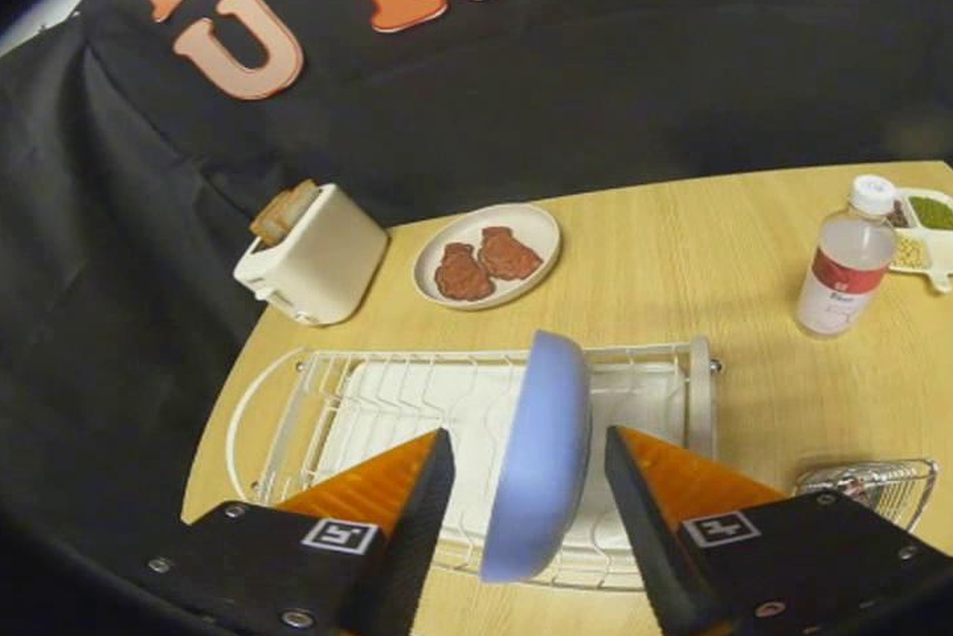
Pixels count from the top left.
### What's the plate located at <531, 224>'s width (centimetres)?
19.1 centimetres

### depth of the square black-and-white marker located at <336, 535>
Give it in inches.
2.8 inches

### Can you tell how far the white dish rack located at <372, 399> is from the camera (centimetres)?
44.9 centimetres

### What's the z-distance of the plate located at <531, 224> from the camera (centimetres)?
52.7 centimetres

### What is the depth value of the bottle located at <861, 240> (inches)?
8.3 inches

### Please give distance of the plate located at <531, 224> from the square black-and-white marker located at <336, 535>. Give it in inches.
19.0 inches

